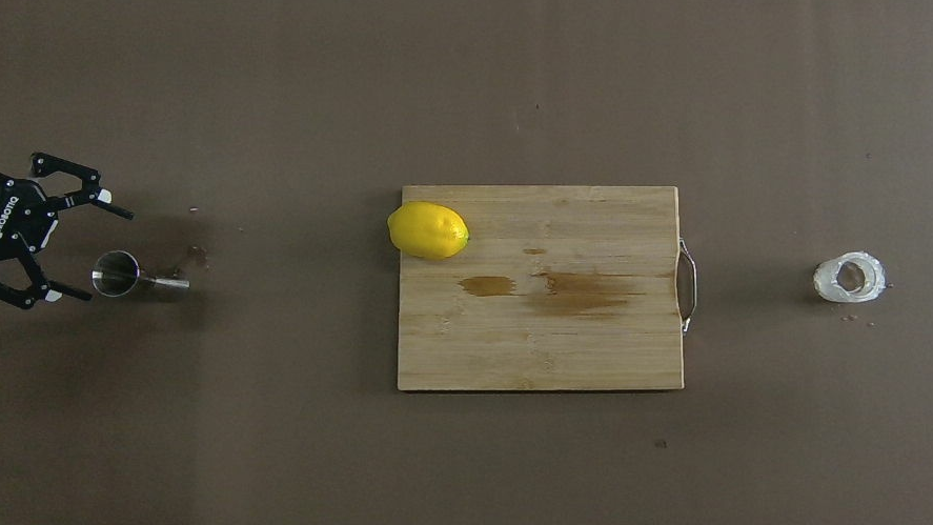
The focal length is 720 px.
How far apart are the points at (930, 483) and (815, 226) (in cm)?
32.8
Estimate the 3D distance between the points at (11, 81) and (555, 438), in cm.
80.6
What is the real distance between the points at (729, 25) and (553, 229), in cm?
35.4
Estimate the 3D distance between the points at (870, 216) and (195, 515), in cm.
87.3
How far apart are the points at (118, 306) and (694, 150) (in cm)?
71.9
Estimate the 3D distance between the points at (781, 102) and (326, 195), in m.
0.579
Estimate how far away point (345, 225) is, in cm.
88.3
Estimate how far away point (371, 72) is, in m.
0.908
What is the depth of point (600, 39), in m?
0.924
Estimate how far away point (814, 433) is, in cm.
85.3
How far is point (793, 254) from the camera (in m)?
0.886
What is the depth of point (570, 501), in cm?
84.2
